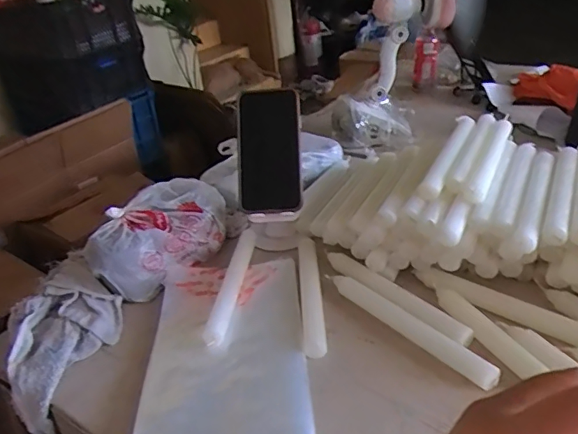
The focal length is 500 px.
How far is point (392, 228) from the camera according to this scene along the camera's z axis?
21.75 inches

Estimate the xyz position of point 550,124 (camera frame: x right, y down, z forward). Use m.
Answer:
(0.463, -0.164, 0.877)

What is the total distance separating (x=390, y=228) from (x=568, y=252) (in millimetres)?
179

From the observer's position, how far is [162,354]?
0.514 meters

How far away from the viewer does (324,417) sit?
45.7 cm

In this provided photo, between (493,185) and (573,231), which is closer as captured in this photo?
(573,231)

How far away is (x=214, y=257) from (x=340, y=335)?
220mm

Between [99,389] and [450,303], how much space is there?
369mm

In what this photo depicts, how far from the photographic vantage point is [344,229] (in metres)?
0.610

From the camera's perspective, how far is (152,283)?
0.593 metres

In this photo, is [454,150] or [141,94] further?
[141,94]

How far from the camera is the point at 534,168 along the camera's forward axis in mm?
591

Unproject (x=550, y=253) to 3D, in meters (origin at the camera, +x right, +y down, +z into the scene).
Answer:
(0.278, 0.038, 0.527)

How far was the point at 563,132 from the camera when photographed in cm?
87.4

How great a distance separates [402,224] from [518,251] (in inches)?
4.68

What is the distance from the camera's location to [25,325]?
561 millimetres

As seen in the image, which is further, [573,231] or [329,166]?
[329,166]

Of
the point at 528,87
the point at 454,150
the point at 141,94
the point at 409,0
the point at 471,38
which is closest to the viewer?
the point at 454,150

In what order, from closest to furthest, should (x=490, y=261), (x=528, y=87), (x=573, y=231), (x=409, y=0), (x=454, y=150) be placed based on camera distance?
(x=573, y=231) → (x=490, y=261) → (x=454, y=150) → (x=409, y=0) → (x=528, y=87)

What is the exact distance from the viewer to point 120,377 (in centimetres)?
50.4

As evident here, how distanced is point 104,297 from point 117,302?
16 millimetres

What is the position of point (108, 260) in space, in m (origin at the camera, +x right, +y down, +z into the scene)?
(-0.211, 0.051, 0.579)

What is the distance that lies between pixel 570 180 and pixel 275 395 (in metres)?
0.402
